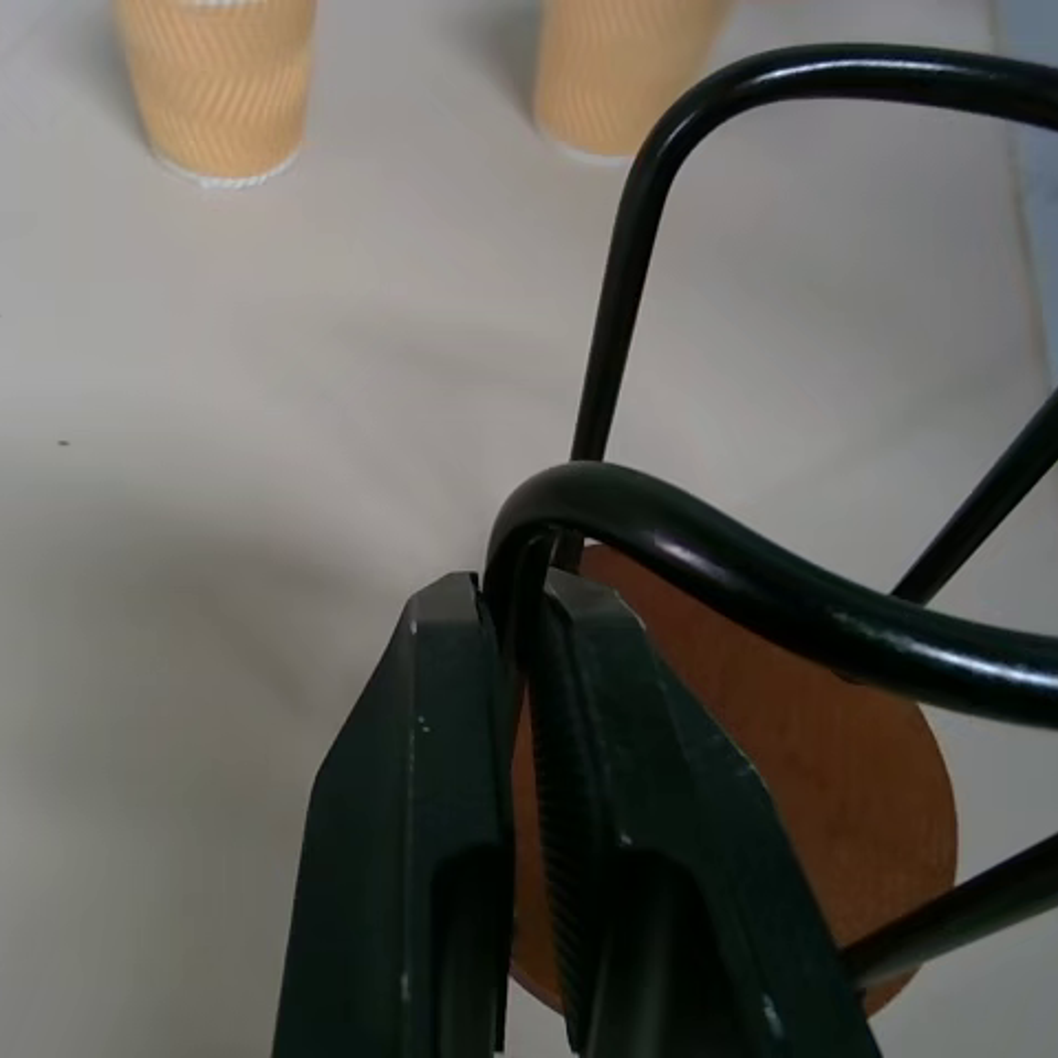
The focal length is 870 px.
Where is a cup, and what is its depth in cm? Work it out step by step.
Pixel: (219, 67)
Edge pixels: (135, 93), (307, 93)
Size in the image = 307 - 135 = 172 px
True size ≈ 5.7 cm
Distance = focal length · true size / size in the image = 870 · 5.7 / 172 = 28.8 cm
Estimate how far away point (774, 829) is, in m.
0.06
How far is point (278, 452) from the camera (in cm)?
25.0
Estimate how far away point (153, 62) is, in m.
0.27
